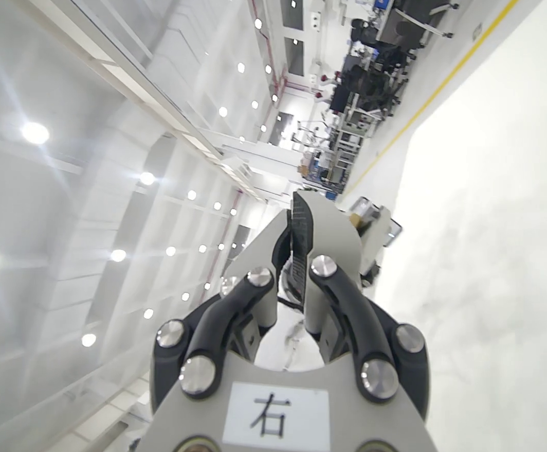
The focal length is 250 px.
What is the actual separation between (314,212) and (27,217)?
3.194 metres

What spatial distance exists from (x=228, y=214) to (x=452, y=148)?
19.279ft

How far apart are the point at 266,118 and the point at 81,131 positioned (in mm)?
4121

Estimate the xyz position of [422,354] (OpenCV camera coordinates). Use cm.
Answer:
(4.0, 3.4, 6.5)

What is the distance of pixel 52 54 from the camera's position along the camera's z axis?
1.948 metres

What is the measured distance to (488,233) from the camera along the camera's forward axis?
0.732ft

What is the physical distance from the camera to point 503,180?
0.707 ft

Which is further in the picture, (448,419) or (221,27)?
(221,27)

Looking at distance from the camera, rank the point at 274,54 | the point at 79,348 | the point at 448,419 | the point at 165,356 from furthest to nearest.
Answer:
the point at 274,54 → the point at 79,348 → the point at 448,419 → the point at 165,356

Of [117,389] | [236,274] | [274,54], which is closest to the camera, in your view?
[236,274]

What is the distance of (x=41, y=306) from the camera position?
8.658 ft

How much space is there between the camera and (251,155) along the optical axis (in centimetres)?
456.1

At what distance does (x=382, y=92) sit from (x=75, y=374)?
580.8cm

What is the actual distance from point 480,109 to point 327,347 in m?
0.345

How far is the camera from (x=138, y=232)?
11.923 ft

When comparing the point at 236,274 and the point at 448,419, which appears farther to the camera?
the point at 448,419

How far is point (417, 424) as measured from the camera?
5.0cm

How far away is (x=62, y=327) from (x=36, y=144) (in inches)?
83.47

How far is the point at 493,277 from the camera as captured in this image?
0.208 meters

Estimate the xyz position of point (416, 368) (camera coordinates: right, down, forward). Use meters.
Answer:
(0.036, 0.036, 0.062)

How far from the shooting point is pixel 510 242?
0.196 meters

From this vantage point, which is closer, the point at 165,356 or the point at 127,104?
the point at 165,356

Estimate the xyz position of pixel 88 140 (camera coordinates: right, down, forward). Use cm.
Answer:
(-197.3, -91.8, 256.0)
